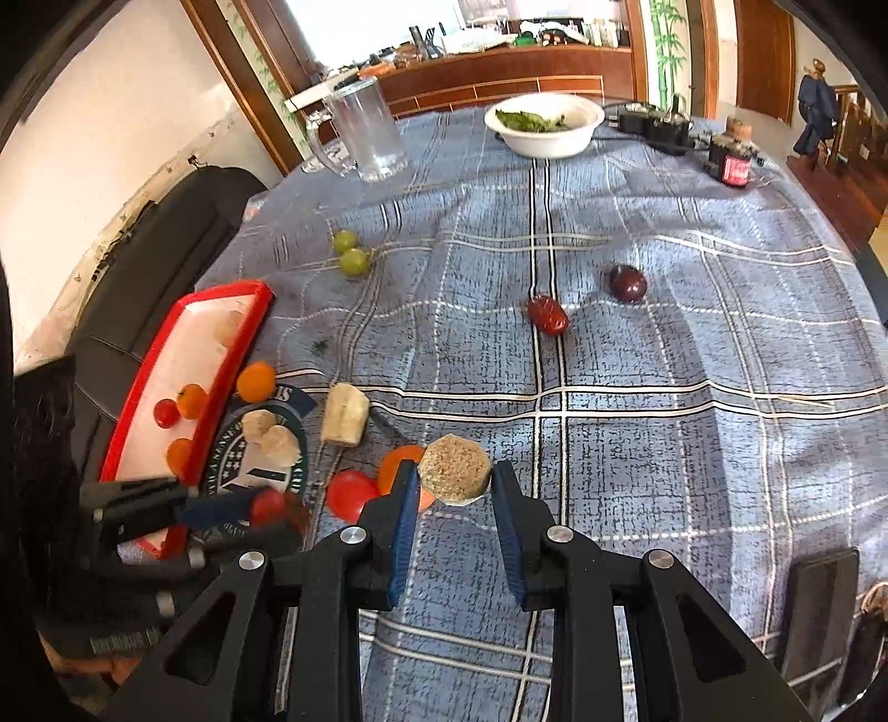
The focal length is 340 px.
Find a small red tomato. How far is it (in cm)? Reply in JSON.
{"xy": [547, 314], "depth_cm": 21.5}
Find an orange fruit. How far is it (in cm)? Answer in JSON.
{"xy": [257, 382], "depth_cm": 24.5}
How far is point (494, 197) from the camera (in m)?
0.297
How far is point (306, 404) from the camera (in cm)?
24.8
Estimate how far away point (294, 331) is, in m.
0.286
